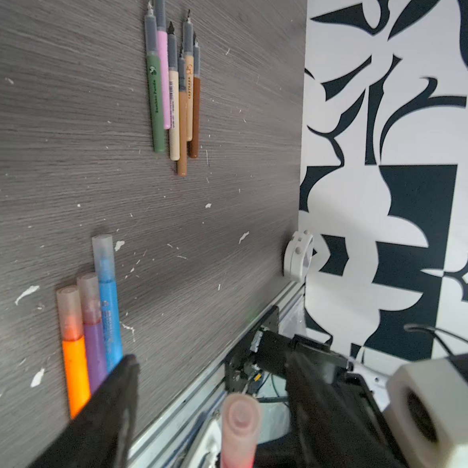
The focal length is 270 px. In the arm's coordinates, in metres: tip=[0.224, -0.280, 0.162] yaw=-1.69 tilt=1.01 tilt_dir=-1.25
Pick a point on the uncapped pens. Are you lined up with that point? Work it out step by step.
Uncapped pens: pixel (174, 94)
Going straight down, the gripper lands at: (22, 286)
Offset right in the image ≈ 0.134 m
Offset up in the image ≈ 0.149 m
Image right, in the arm's axes = (cos(yaw), sin(yaw)) = (cos(-1.69), sin(-1.69)) = (-0.119, -0.993)
Image up, in the arm's axes = (-sin(yaw), cos(yaw)) = (0.993, -0.119)
Move = offset right * image right + offset up * image up = 0.134 * (-0.119, -0.993) + 0.149 * (0.993, -0.119) = (0.132, -0.151) m
New position = tip + move = (0.224, -0.280) + (0.132, -0.151) = (0.356, -0.431) m
Distance to move = sqrt(0.132^2 + (-0.151)^2) = 0.201 m
Lined up (within 0.02 m)? 0.201 >= 0.02, so no
